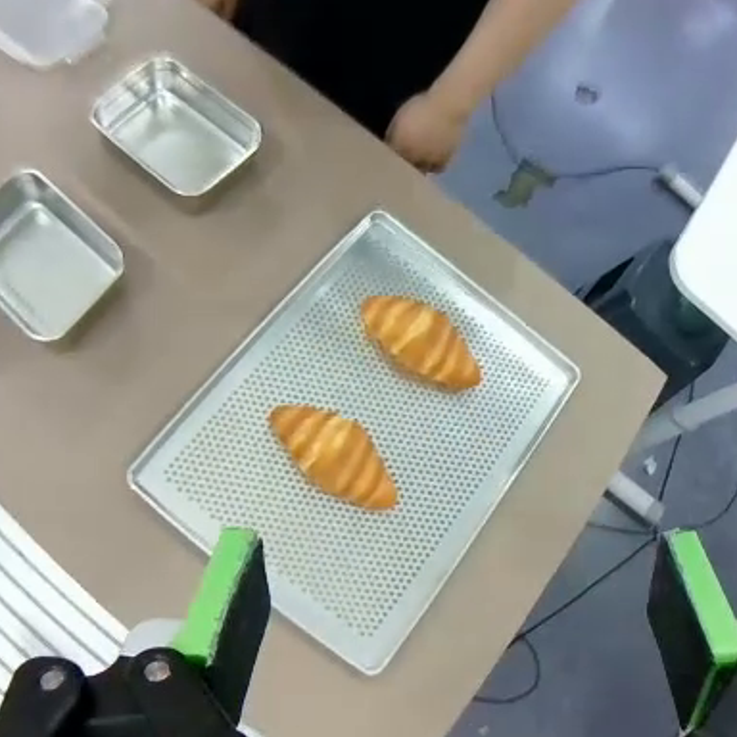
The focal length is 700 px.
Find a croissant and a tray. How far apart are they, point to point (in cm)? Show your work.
Croissant: pixel (334, 451), depth ≈ 64.0 cm
Tray: pixel (356, 574), depth ≈ 65.0 cm
Gap across the image ≈ 12.5 cm
Depth gap = 65.0 - 64.0 = 1.0 cm
Distance = sqrt(gap across the image^2 + depth gap^2) = sqrt(12.5^2 + 1.0^2) = 12.5 cm
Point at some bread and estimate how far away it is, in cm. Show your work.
Location: (407, 327)
Opposite edges: (361, 310), (478, 369)
Size in pixels = sqrt((478 - 361)^2 + (369 - 310)^2) = 131 px
True size ≈ 13.6 cm
Depth = focal length * true size / size in pixels = 700 * 13.6 / 131 = 72.7 cm
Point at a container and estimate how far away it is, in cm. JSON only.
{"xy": [164, 116], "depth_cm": 74.8}
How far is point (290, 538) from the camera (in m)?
0.643
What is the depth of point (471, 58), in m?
0.767
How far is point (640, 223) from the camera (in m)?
2.093
